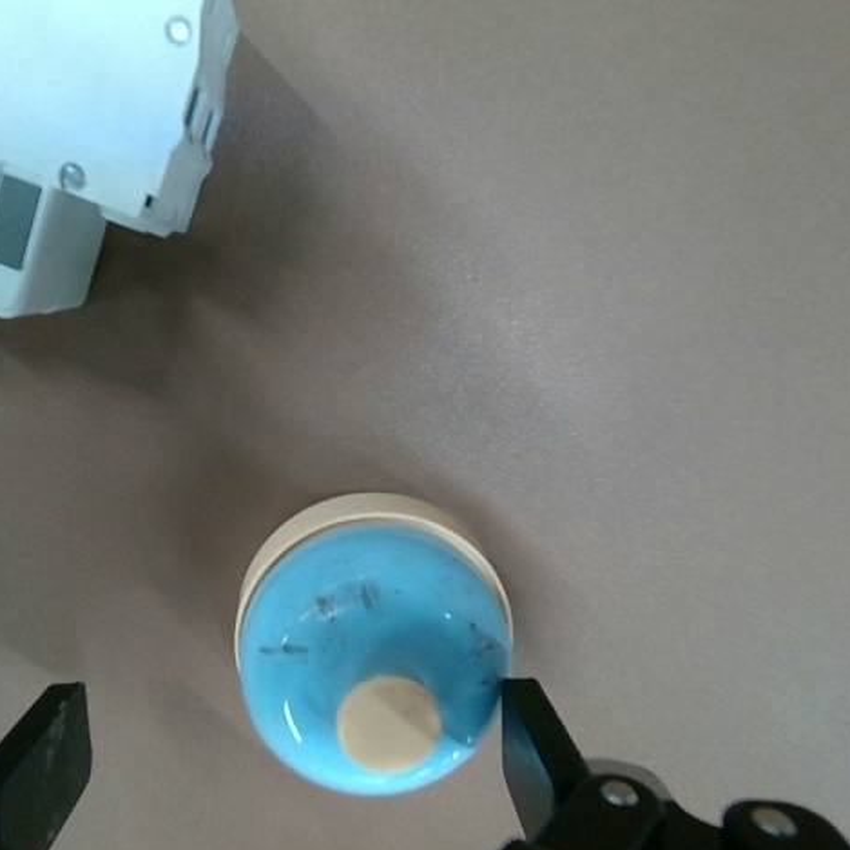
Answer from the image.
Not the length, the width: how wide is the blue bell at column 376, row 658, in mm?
About 57 millimetres
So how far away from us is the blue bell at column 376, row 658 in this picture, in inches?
About 5.1 inches
